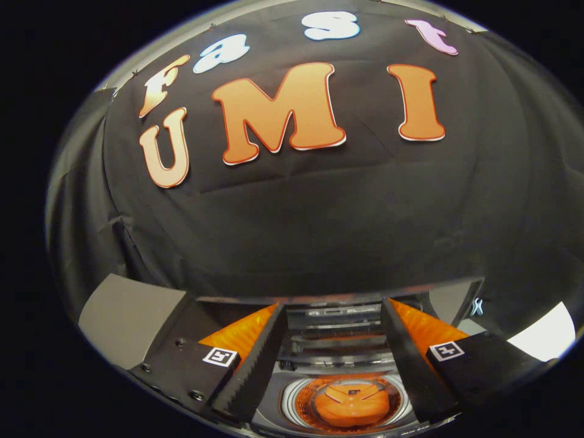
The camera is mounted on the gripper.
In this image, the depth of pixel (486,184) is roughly 44.8 centimeters.
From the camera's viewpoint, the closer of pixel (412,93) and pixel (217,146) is pixel (412,93).
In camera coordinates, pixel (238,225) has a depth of 69.8 centimeters.
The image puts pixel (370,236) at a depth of 62.5 centimeters.
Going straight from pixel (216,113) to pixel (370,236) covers 72.4 centimeters.
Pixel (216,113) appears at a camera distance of 53.1 centimeters.
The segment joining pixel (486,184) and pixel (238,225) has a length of 96.5 centimeters.
